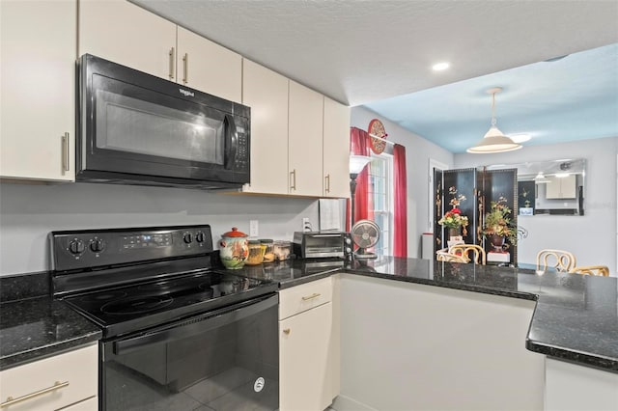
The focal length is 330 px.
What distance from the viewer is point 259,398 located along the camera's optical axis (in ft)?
4.99

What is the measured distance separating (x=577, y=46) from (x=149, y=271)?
2.50 meters

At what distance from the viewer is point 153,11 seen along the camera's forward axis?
1469mm

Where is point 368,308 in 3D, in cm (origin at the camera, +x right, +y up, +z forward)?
(35, -60, 196)

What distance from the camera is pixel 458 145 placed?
20.2 feet

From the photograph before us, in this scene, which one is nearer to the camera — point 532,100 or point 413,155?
point 532,100

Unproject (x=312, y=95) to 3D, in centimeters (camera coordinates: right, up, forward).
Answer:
(2, 76, 233)

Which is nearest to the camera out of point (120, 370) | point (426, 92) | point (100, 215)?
point (120, 370)

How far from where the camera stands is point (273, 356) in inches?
63.6

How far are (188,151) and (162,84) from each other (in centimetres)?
30

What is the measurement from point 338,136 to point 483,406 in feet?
6.17

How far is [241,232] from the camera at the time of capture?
2.01 m

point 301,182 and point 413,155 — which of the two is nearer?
point 301,182

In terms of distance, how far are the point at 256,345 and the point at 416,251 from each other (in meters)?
4.18

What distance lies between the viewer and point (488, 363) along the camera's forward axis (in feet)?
5.09

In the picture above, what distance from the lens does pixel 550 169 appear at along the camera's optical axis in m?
5.95

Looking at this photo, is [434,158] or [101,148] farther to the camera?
[434,158]

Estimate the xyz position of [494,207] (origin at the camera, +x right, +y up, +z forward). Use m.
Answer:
(2.67, -0.03, 4.81)

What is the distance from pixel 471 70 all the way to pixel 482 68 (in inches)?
2.4

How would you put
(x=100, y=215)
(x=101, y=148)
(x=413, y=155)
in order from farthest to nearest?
1. (x=413, y=155)
2. (x=100, y=215)
3. (x=101, y=148)

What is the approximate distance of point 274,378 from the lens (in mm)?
1613

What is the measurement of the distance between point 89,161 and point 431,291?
5.37 ft

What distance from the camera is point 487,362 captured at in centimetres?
155
